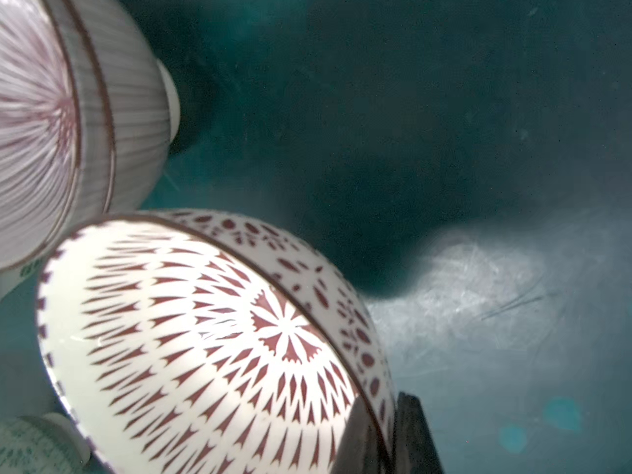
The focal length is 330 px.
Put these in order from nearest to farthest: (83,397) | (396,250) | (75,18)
1. (75,18)
2. (83,397)
3. (396,250)

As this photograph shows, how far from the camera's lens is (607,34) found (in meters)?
0.099

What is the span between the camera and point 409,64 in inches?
5.13

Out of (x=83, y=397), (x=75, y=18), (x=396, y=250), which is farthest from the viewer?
(x=396, y=250)

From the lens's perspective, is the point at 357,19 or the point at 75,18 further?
the point at 357,19

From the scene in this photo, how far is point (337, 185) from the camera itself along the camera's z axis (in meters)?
0.159

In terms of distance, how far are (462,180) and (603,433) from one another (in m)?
0.131

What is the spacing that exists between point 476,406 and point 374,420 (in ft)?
0.391

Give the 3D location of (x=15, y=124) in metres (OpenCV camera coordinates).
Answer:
(-0.131, -0.047, 0.173)

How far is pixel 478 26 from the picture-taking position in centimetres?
11.6

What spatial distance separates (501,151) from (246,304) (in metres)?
0.119

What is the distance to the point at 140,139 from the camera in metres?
0.127

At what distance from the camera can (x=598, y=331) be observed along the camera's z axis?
0.412 feet

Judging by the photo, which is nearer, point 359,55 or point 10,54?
point 359,55

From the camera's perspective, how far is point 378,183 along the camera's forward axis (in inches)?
5.92

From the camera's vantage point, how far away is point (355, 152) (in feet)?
0.495

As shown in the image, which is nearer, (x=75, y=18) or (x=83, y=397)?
(x=75, y=18)

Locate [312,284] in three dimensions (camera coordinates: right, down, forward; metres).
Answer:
(0.000, 0.011, 0.084)

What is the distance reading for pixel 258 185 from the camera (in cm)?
17.9

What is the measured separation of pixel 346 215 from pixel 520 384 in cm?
11.4

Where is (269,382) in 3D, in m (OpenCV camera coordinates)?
(-0.018, 0.058, 0.148)

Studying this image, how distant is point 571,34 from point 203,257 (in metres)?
0.152

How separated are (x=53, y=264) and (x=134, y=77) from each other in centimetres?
5.9
